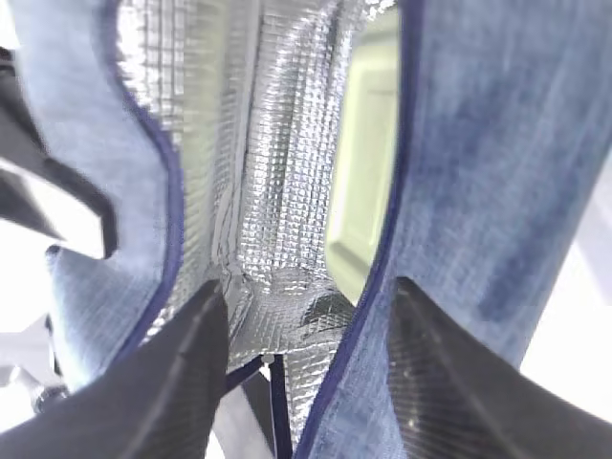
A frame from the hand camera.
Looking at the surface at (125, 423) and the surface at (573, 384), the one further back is the surface at (573, 384).
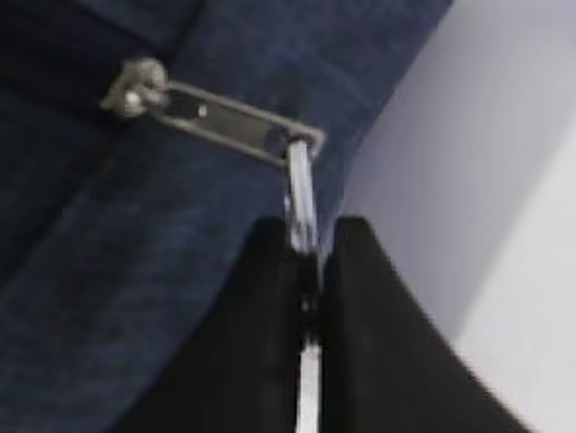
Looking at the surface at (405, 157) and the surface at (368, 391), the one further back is the surface at (405, 157).
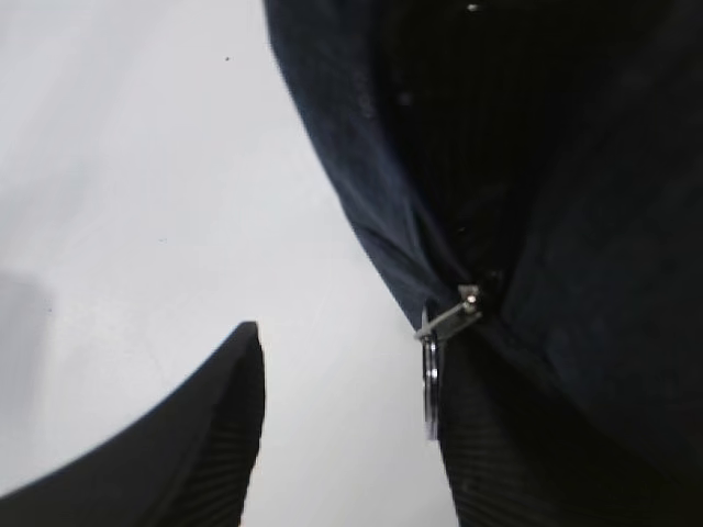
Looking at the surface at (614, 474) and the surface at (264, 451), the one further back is the surface at (264, 451).
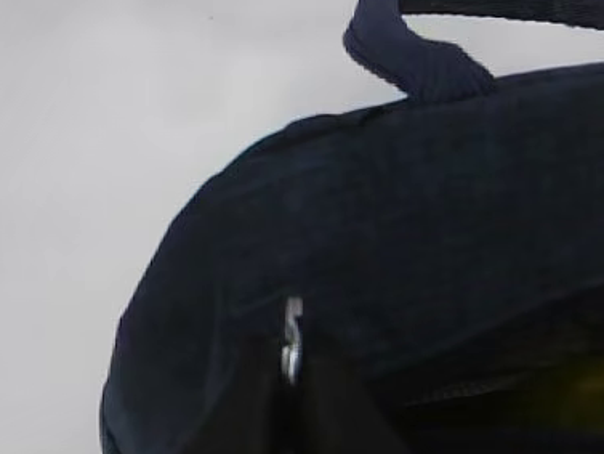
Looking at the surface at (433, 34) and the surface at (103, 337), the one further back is the surface at (433, 34).
